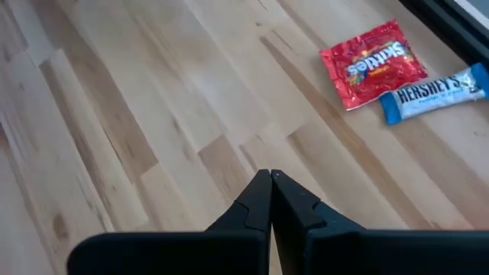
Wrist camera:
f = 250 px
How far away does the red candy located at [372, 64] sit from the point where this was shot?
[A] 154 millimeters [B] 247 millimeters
[B] 247 millimeters
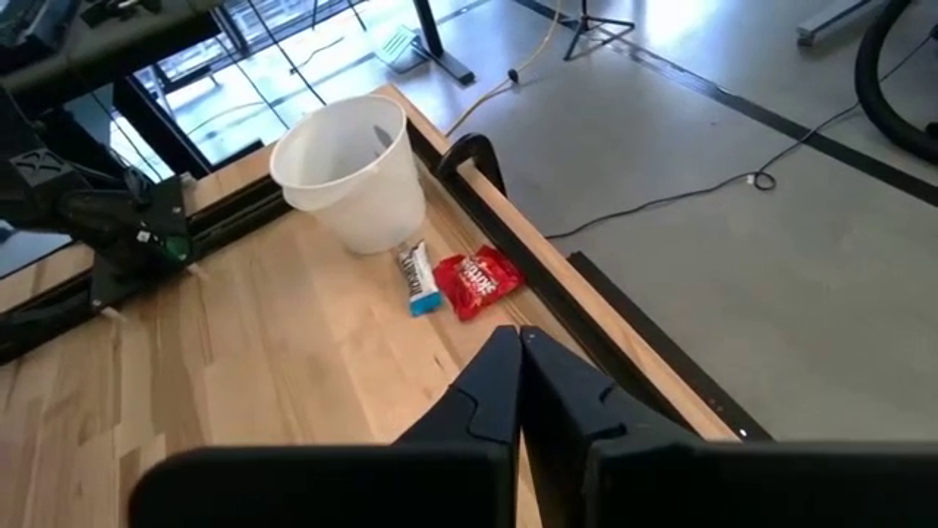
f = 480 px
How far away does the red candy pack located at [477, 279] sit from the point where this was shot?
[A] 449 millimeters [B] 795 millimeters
[A] 449 millimeters
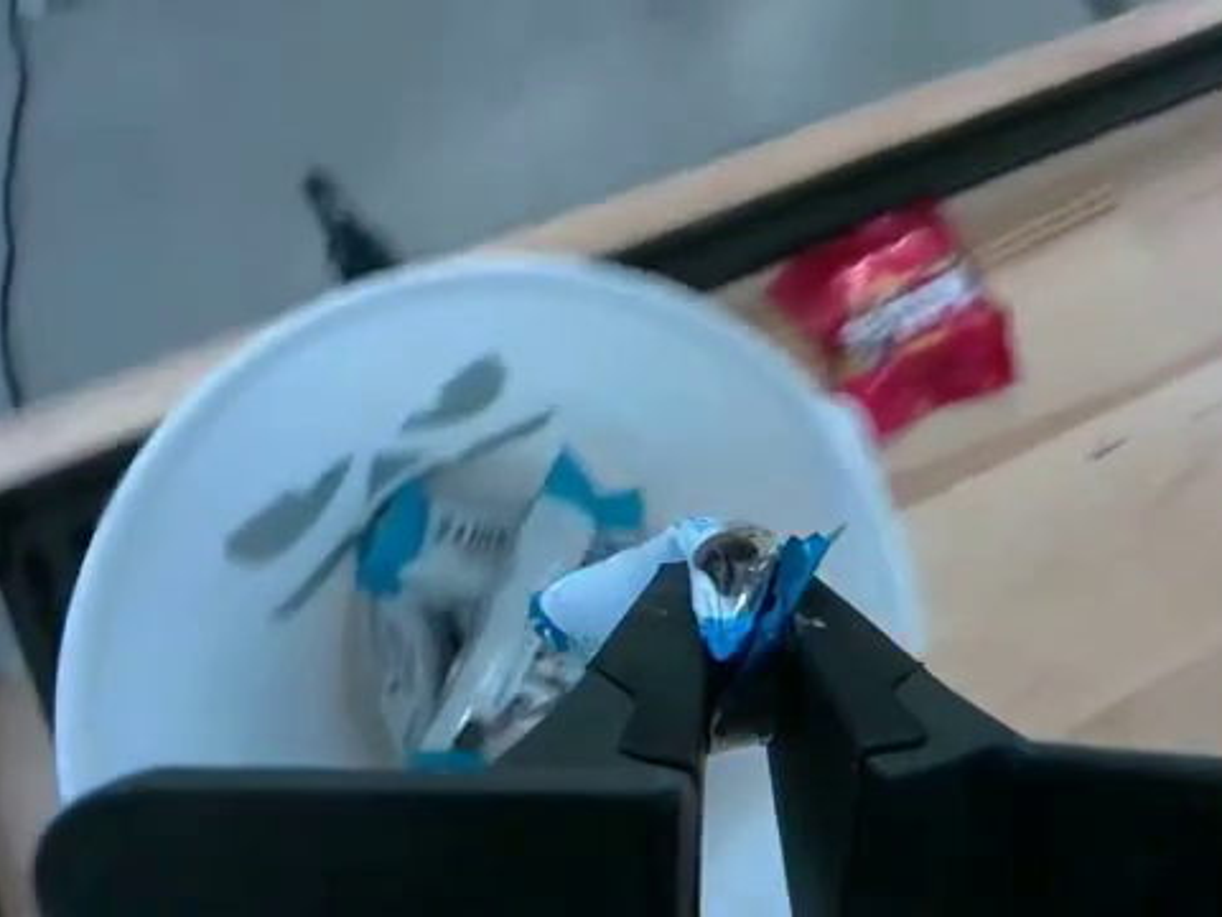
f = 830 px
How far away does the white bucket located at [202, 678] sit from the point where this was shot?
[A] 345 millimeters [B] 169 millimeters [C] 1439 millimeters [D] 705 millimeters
[B] 169 millimeters
